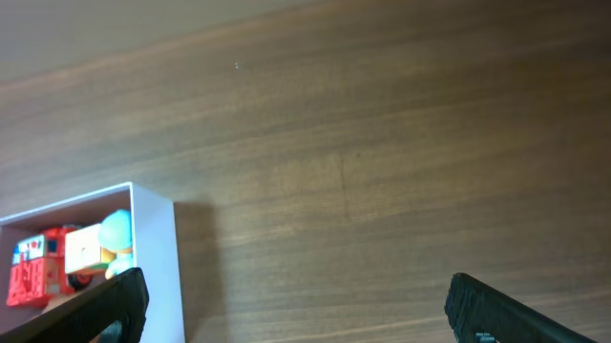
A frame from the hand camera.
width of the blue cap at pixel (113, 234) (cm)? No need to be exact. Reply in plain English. The real-world width of the blue cap at pixel (113, 234) is close to 4 centimeters.
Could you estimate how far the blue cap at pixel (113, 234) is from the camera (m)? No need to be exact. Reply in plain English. The z-distance from the camera to the blue cap at pixel (113, 234) is 0.35 meters.
